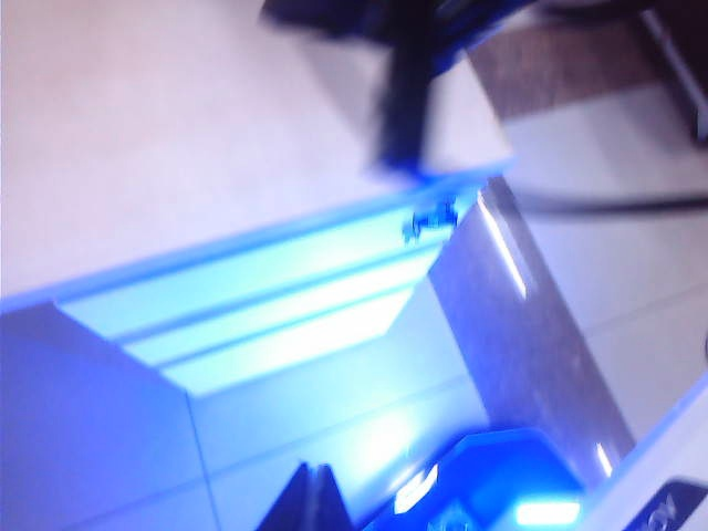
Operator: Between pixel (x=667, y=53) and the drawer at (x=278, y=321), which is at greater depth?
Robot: pixel (x=667, y=53)
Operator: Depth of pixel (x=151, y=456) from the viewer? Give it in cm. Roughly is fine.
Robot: 102
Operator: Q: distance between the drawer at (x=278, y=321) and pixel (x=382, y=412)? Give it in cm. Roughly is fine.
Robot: 46
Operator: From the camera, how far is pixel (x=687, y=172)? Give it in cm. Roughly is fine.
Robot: 144
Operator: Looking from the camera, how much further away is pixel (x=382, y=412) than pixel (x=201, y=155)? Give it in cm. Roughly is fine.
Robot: 66
